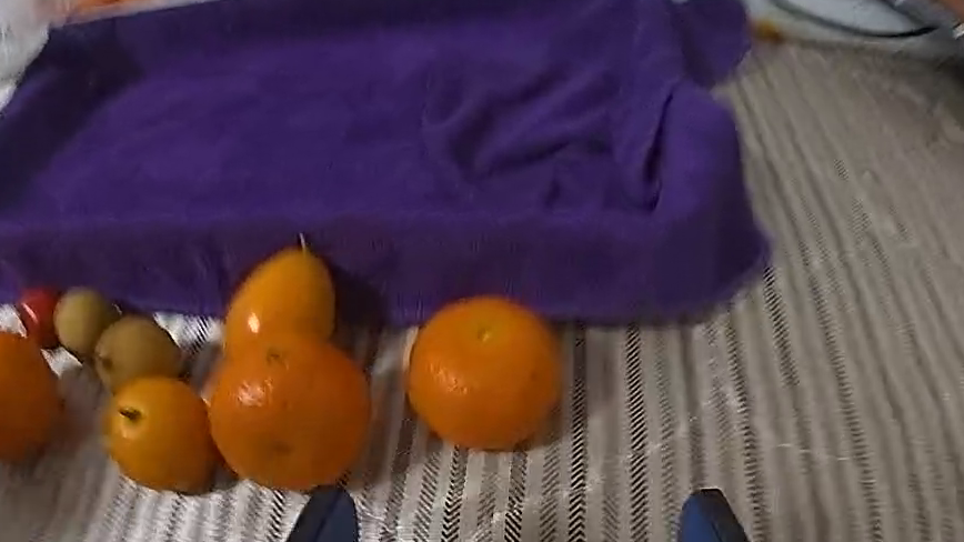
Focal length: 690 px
If this photo were placed immediately to the left of another photo, would the striped cloth seen at column 951, row 412 be closer to the join than to this photo's outer edge? yes
Suppose the image is cut in two down the middle and only the left piece is saved. Is the part of the striped cloth seen at column 951, row 412 in the saved piece? no
